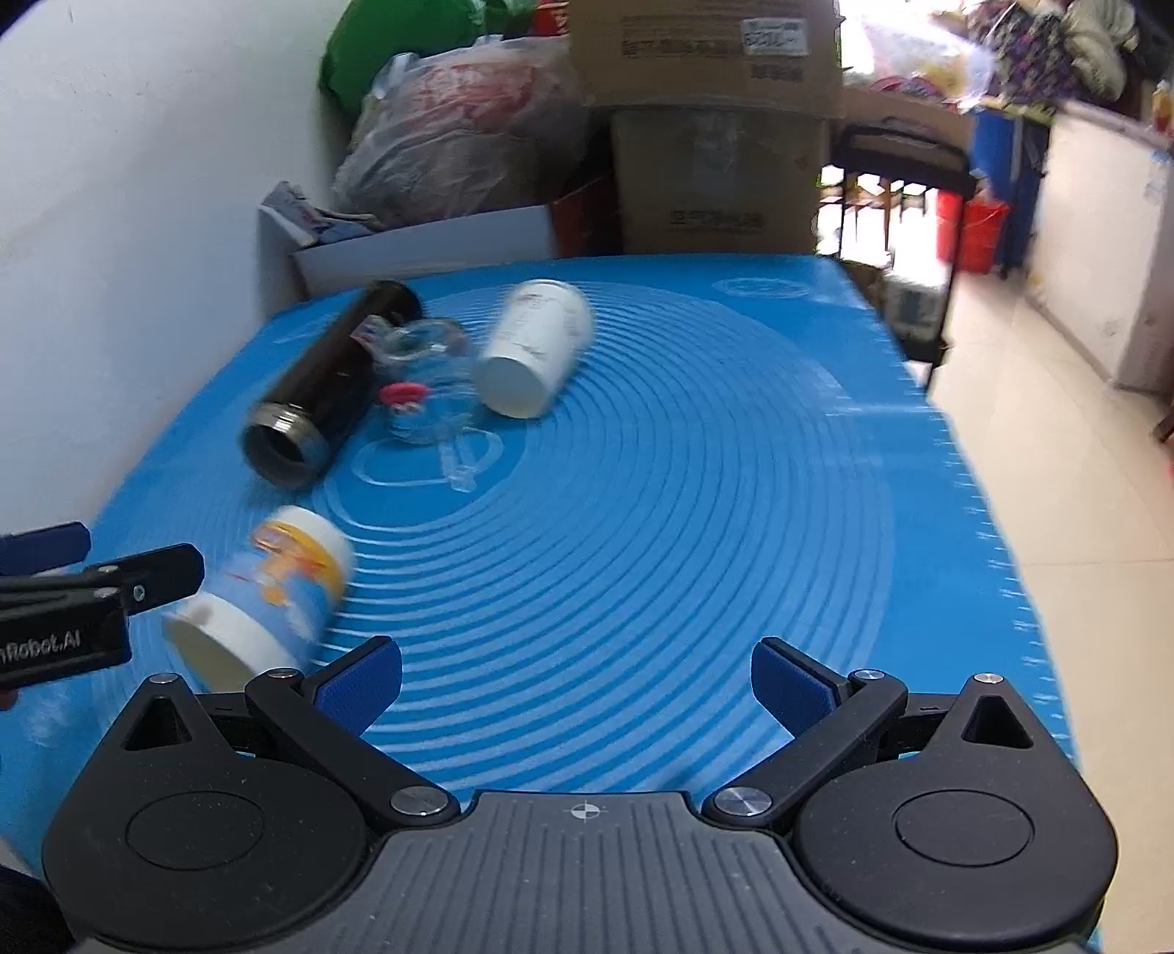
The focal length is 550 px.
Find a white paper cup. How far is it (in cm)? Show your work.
Pixel: (544, 329)
Opposite edges: (494, 330), (573, 367)
Apparent span = sqrt((573 - 494)^2 + (367 - 330)^2) = 87 px
Real span ≈ 5.6 cm
Distance = focal length * real span / apparent span = 550 * 5.6 / 87 = 35.4 cm
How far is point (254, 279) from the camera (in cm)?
55.6
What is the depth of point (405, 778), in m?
0.062
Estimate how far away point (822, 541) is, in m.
0.249
